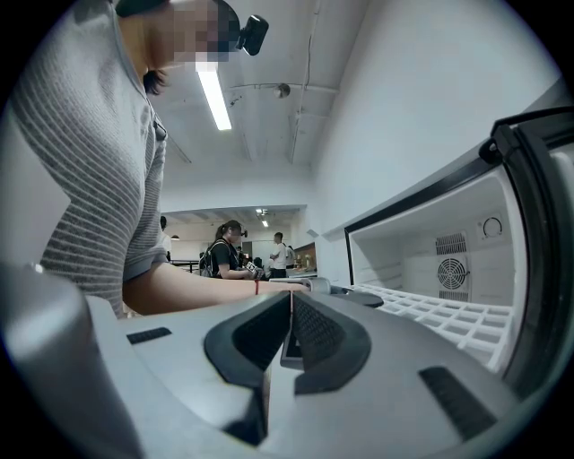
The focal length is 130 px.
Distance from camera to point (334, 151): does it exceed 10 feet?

No.

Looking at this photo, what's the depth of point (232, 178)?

8.2 feet.

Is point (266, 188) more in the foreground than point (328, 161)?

No.

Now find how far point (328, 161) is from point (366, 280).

6.4 feet.

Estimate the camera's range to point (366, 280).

1.2 feet.

